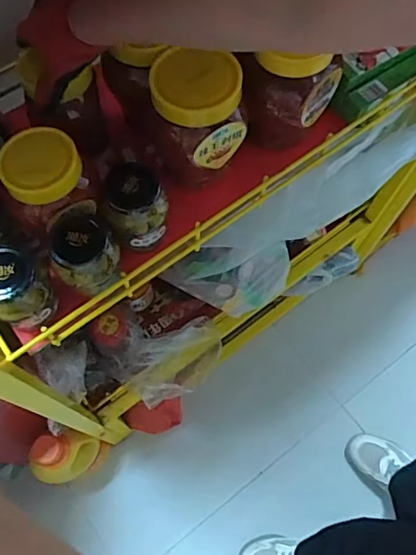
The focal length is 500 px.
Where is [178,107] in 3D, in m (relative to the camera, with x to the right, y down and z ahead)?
(-0.030, -0.169, 0.486)

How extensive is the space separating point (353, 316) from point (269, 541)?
1.882 feet

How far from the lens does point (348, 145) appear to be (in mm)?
604

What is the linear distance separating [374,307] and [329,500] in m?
0.493

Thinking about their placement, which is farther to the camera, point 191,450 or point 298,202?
point 191,450

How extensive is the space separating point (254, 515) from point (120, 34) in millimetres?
1004

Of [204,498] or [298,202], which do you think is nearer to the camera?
[298,202]

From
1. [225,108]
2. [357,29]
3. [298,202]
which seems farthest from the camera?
[298,202]

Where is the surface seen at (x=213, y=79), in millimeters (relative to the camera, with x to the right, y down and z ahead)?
(5, -197, 487)

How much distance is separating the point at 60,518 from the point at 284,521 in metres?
0.478

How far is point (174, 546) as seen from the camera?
106.7 cm

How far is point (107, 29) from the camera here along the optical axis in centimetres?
39.9

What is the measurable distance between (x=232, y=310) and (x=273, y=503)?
50.1 centimetres

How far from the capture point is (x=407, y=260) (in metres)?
1.367

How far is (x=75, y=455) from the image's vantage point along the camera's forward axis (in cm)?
91.9

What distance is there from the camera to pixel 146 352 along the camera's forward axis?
82.3 cm

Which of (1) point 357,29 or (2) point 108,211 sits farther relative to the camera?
(2) point 108,211

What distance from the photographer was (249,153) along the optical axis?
2.082 ft

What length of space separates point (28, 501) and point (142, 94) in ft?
2.878

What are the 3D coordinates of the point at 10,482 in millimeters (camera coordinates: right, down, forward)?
(-417, 430, 1046)

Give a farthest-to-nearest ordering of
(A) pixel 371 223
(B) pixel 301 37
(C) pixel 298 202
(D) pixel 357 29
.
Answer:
(A) pixel 371 223 > (C) pixel 298 202 > (B) pixel 301 37 > (D) pixel 357 29

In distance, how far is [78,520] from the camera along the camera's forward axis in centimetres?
106.8

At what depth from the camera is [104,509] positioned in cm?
108.2
